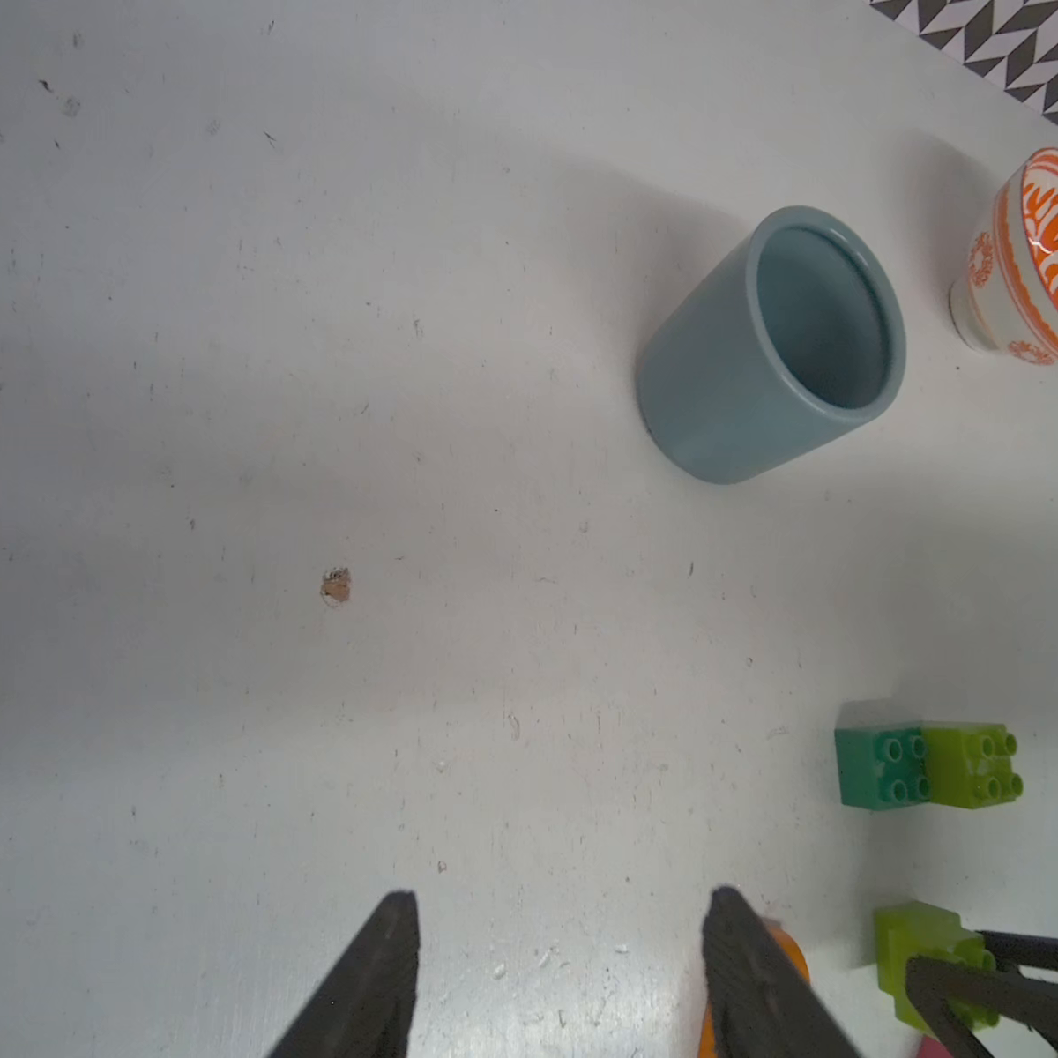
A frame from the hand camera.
Prompt: Going to the lime green brick located at (x=972, y=780) after the grey-blue round cup, would the gripper head left or right?
Response: Right.

Prompt: Lit by the same flash from equal distance, which of the lime green brick located at (x=972, y=780) or the grey-blue round cup would block less of the light?
Response: The lime green brick.

Prompt: Is the list [the lime green brick located at (x=972, y=780), the grey-blue round cup] already sorted by image x from smallest to largest, with x growing rightward?
Response: No.

Prompt: If a camera held a short fixed distance away must tile images to capture a whole object, which of the lime green brick located at (x=972, y=780) or the grey-blue round cup would need more tiles?
Response: The grey-blue round cup.

